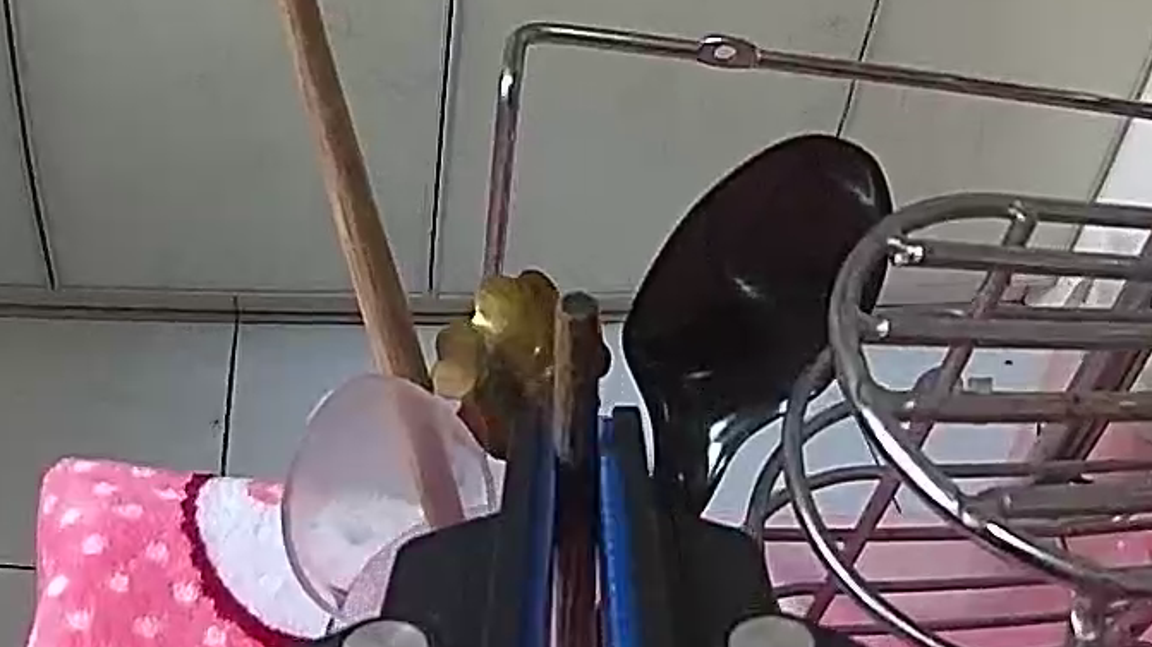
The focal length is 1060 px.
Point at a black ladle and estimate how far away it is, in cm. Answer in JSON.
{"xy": [725, 320], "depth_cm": 14.9}
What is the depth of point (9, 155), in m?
0.91
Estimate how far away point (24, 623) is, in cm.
75.5
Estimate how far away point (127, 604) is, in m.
0.30
